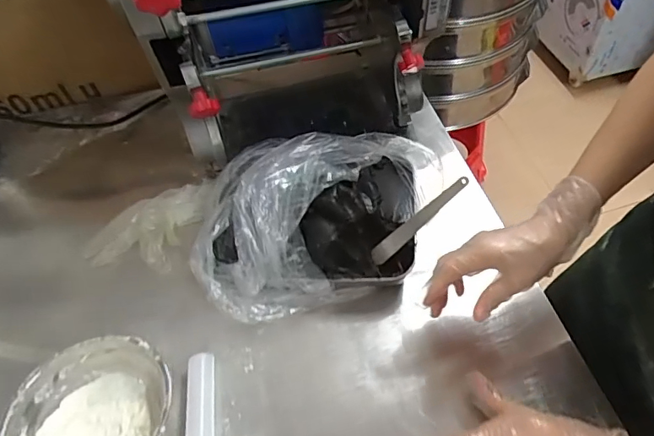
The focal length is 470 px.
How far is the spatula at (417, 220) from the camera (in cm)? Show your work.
Opposite edges: (373, 262), (465, 177)
Actual size ≈ 15.2 cm
Apparent size = sqrt((465 - 373)^2 + (262 - 177)^2) = 125 px
Distance from the camera = focal length * actual size / apparent size = 470 * 15.2 / 125 = 57.2 cm
